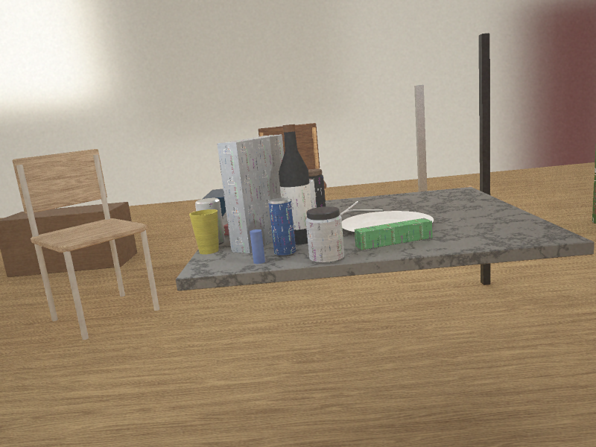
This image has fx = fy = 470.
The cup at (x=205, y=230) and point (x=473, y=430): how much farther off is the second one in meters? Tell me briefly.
0.18 metres behind.

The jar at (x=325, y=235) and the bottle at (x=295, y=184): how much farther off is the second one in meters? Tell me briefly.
0.16 metres behind.

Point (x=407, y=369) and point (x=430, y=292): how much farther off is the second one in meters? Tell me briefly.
0.66 metres behind.

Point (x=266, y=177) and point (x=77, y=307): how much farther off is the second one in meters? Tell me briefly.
0.96 metres behind.

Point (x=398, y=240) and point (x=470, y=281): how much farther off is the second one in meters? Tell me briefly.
1.33 metres behind.

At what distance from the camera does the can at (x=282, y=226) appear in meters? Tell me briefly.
It's roughly 1.11 metres from the lens.

